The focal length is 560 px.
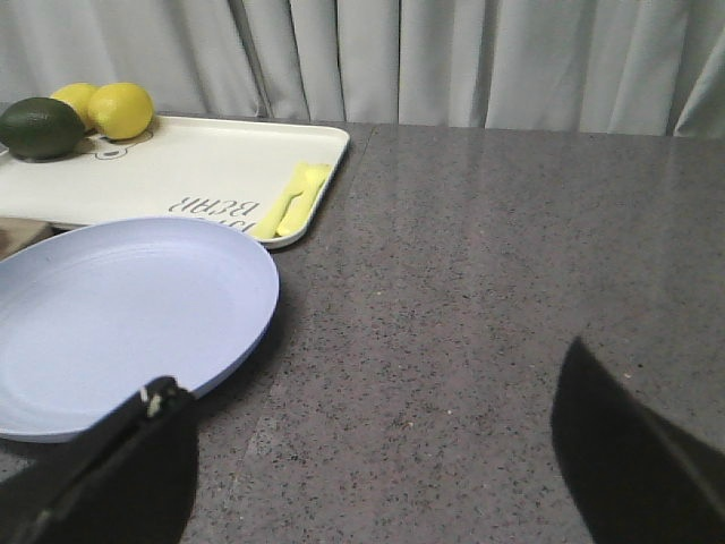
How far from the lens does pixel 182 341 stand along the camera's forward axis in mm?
390

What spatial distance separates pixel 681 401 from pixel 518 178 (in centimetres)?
30.6

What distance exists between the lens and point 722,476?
0.239 feet

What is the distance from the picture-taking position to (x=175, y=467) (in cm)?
10.6

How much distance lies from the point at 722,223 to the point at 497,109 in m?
0.288

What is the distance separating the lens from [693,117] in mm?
674

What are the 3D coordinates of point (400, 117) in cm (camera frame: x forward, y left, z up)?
(72.9, -5.4, 18.5)

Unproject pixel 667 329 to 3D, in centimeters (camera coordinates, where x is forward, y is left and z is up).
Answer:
(40.0, -22.0, -5.0)

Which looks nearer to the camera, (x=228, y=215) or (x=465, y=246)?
(x=465, y=246)

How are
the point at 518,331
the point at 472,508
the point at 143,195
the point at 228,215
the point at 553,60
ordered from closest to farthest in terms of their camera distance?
the point at 472,508
the point at 518,331
the point at 228,215
the point at 143,195
the point at 553,60

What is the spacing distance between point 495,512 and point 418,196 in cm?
34.0

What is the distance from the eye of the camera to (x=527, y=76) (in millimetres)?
672

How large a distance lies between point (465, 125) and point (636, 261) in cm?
31.8

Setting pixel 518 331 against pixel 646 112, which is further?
pixel 646 112

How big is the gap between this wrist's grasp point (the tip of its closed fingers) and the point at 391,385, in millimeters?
248

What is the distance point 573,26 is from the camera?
63.6 centimetres

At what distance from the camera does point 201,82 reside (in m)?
0.764

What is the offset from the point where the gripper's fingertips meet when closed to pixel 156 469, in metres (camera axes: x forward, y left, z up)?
(-0.018, 0.039, -0.005)

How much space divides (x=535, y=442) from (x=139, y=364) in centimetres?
25.4

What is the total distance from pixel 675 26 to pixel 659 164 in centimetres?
15.3

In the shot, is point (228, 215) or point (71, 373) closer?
point (71, 373)

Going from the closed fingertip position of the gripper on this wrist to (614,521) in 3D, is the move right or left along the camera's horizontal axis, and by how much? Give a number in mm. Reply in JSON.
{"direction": "right", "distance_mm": 39}

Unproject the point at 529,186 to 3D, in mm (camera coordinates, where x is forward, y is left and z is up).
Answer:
(581, -177, 75)

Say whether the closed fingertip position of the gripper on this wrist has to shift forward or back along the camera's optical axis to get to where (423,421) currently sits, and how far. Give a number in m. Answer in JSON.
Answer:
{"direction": "forward", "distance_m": 0.220}

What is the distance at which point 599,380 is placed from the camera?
0.337 feet

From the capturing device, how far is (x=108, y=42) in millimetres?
745

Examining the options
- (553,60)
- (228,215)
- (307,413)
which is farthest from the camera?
(553,60)
